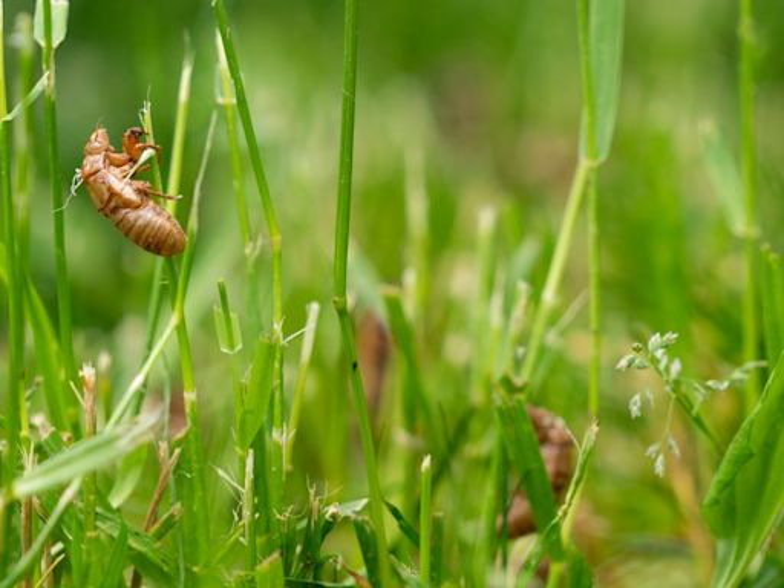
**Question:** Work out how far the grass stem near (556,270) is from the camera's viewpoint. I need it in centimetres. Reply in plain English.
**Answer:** Relative to the camera, the grass stem near (556,270) sits at a depth of 36.8 cm.

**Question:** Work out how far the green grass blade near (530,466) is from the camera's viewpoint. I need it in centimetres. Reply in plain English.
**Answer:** Relative to the camera, the green grass blade near (530,466) sits at a depth of 32.5 cm.

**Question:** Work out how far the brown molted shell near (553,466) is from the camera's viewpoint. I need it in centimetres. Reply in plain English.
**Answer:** Relative to the camera, the brown molted shell near (553,466) sits at a depth of 35.6 cm.

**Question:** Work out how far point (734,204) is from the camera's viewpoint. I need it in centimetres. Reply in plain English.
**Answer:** Relative to the camera, point (734,204) sits at a depth of 39.3 cm.

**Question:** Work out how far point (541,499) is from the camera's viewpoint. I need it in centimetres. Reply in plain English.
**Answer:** Relative to the camera, point (541,499) sits at a depth of 32.5 cm.

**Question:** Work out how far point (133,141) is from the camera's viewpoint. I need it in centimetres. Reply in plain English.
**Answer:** Relative to the camera, point (133,141) sits at a depth of 32.9 cm.

